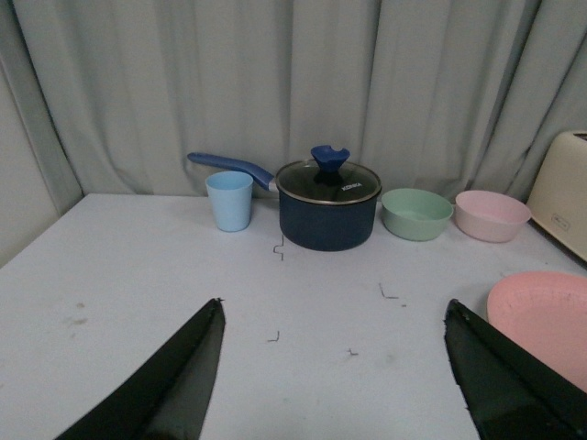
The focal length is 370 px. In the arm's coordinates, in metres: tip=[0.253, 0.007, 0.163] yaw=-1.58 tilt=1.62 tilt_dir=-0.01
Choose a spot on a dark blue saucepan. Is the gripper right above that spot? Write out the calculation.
Dark blue saucepan: at (329, 209)
Where the gripper would land: below the image
Gap right in the image ≈ 0.049 m
Gap up in the image ≈ 0.398 m
Image right, in the arm's axes = (cos(yaw), sin(yaw)) = (cos(-1.58), sin(-1.58)) = (-0.009, -1.000)
Image up, in the arm's axes = (-sin(yaw), cos(yaw)) = (1.000, -0.009)
Move = gap right × image right + gap up × image up = 0.049 × (-0.009, -1.000) + 0.398 × (1.000, -0.009) = (0.398, -0.053) m
Goal = tip + move = (0.253, 0.007) + (0.398, -0.053) = (0.651, -0.046) m
Distance to move = √(0.398² + (-0.053)²) = 0.402 m
Lined up (within 0.02 m)? 0.402 ≥ 0.02, so no
